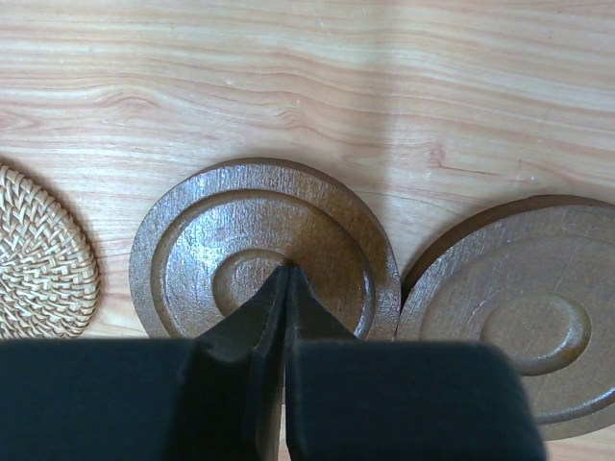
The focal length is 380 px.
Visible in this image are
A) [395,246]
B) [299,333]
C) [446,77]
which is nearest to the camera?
[299,333]

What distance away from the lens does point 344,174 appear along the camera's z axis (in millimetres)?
138

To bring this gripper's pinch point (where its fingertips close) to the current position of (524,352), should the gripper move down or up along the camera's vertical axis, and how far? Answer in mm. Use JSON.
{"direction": "down", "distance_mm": 31}

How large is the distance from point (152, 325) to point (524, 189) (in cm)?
15.6

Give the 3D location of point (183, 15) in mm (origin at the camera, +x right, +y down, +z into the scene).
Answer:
(-41, -71, 124)

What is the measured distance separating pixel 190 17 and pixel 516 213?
0.427 ft

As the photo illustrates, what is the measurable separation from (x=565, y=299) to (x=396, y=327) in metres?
0.063

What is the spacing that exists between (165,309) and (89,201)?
0.180 ft

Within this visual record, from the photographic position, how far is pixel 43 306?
0.559 feet

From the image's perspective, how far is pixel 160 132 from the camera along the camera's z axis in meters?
0.139

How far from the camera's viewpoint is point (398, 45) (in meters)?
0.120

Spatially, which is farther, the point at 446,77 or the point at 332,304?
the point at 332,304

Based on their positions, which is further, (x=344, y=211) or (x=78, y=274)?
(x=78, y=274)

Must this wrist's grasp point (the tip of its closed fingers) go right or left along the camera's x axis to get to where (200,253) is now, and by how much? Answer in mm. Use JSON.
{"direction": "left", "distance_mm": 34}

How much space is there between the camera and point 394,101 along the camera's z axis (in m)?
0.127

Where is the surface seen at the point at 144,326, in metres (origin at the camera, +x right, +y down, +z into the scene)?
(-0.069, 0.042, 0.159)

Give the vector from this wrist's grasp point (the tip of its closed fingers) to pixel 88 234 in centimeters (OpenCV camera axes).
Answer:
(-8.6, -1.7, 1.0)

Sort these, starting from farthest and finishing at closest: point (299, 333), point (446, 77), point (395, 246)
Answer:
point (395, 246) > point (446, 77) > point (299, 333)

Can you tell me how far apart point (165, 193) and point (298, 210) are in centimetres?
4.9

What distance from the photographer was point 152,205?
0.151 meters

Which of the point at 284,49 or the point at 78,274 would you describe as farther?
the point at 78,274

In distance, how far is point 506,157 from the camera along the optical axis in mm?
130

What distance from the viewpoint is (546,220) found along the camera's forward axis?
5.05 inches

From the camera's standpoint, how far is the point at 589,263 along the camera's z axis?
131 millimetres

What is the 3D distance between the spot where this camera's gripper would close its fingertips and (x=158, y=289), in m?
0.054

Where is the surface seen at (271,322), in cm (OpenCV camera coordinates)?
(-0.8, 2.3, 9.0)
